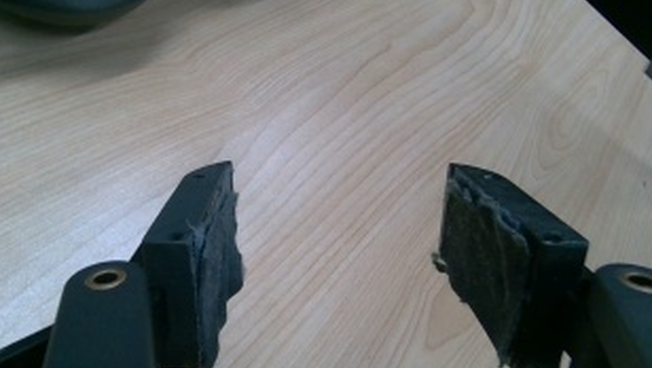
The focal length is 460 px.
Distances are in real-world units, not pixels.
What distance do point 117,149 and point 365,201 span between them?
4.67 inches

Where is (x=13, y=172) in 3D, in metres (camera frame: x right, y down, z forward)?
(-0.115, -0.004, 0.161)

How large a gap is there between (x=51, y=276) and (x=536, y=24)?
0.443 m

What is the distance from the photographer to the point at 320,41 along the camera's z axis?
0.921ft

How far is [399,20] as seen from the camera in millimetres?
333

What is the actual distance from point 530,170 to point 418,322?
15.6 cm

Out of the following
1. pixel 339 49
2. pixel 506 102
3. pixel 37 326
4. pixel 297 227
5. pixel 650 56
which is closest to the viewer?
pixel 37 326

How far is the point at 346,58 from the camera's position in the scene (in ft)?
0.931

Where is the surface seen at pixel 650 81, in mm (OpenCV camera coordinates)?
(332, -105, 494)

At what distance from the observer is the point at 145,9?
22.8 centimetres

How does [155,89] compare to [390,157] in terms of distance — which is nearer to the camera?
[155,89]

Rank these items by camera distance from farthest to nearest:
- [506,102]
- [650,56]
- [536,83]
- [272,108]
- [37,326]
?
[650,56] > [536,83] > [506,102] > [272,108] > [37,326]

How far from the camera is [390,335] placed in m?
0.202

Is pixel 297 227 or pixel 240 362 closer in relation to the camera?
pixel 240 362

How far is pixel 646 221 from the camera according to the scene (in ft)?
1.154

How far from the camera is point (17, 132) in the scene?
16.9 cm

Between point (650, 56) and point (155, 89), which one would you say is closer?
point (155, 89)

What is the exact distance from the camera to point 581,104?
0.397 m

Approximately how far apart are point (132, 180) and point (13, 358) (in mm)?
127

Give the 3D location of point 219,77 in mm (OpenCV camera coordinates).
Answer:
(-54, -54, 229)

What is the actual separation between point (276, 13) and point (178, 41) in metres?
0.070

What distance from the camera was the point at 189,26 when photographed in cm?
23.7

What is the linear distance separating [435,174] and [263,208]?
0.112m
